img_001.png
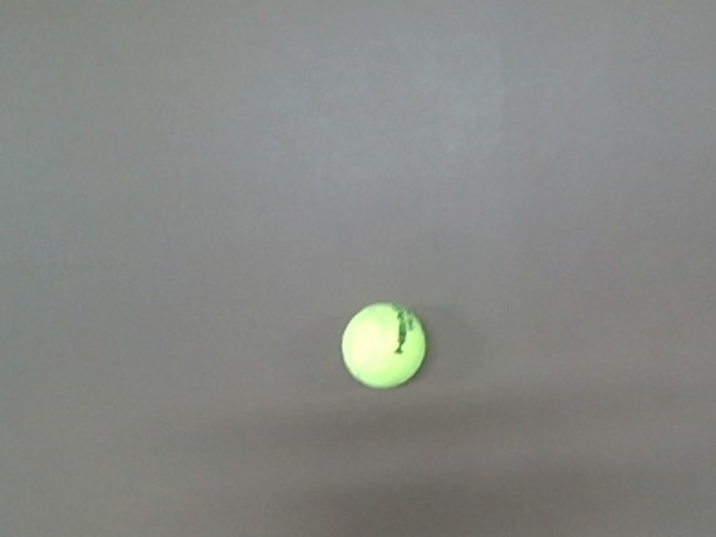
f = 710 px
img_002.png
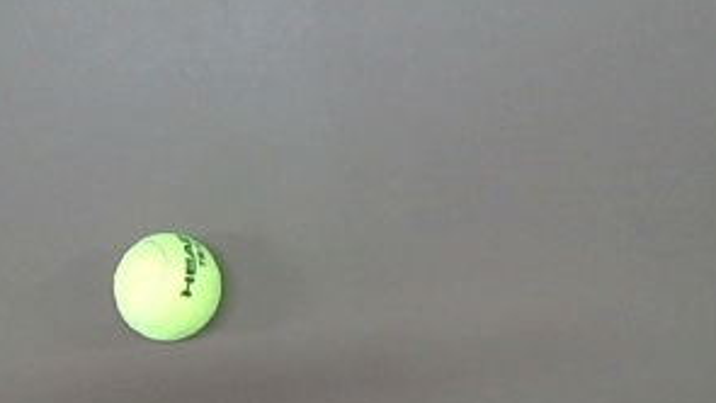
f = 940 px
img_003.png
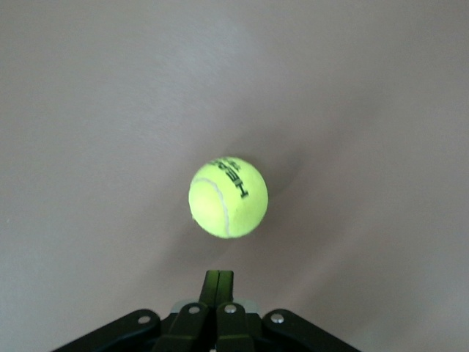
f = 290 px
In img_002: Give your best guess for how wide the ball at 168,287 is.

Approximately 2.6 in.

